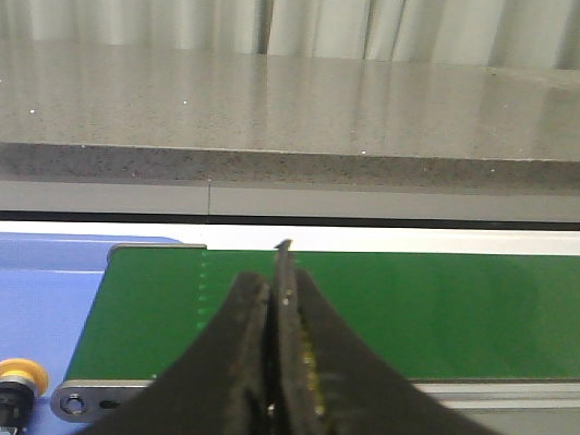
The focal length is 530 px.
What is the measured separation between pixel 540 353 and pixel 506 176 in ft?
1.07

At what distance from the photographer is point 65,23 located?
1.08 m

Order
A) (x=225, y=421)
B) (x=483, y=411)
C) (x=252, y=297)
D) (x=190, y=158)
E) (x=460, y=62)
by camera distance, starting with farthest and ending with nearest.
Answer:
(x=460, y=62), (x=190, y=158), (x=483, y=411), (x=252, y=297), (x=225, y=421)

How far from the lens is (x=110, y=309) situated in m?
0.37

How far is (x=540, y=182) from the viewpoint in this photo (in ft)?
2.16

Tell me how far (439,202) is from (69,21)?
0.86 metres

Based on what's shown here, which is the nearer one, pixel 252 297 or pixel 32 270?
pixel 252 297

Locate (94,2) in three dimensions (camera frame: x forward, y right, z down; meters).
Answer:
(1.066, -0.402, -0.441)

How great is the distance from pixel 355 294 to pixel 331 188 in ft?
0.80

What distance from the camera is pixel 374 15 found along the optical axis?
3.756ft

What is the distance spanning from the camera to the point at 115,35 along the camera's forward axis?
3.565ft

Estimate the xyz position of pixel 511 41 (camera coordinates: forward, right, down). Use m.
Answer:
(1.224, 0.506, -0.401)

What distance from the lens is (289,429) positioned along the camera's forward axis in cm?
7.5

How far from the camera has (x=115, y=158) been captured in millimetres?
582

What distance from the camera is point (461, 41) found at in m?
1.20

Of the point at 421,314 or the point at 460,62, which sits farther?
the point at 460,62

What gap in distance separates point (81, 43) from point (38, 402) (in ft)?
3.01

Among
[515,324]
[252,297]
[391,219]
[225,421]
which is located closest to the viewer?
[225,421]

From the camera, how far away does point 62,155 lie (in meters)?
0.57

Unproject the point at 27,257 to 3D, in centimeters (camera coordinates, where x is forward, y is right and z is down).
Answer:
(50.4, -24.8, 3.8)

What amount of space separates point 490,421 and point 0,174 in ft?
1.72

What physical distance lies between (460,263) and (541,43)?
3.194 feet

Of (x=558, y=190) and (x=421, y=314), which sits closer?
(x=421, y=314)
